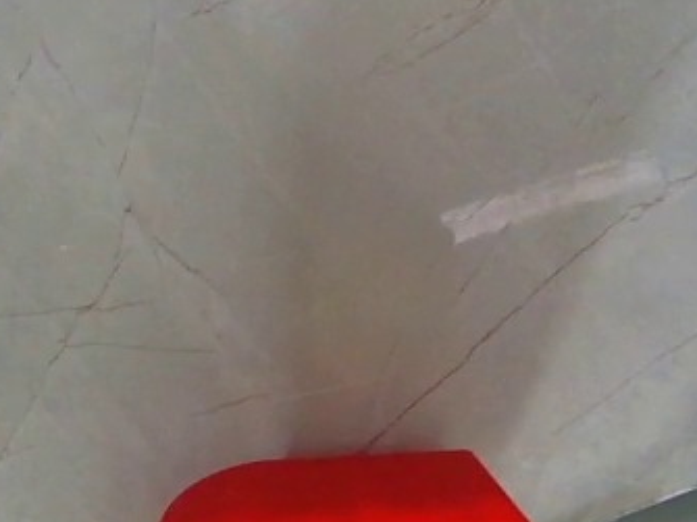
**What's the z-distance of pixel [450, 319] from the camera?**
12.2 centimeters

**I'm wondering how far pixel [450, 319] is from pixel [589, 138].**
3.2 centimeters

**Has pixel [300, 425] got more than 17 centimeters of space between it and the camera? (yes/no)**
no

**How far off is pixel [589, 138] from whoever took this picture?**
12.0 centimeters

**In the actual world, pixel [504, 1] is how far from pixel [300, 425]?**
6.5 centimeters

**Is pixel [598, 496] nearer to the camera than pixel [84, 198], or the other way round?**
pixel [84, 198]

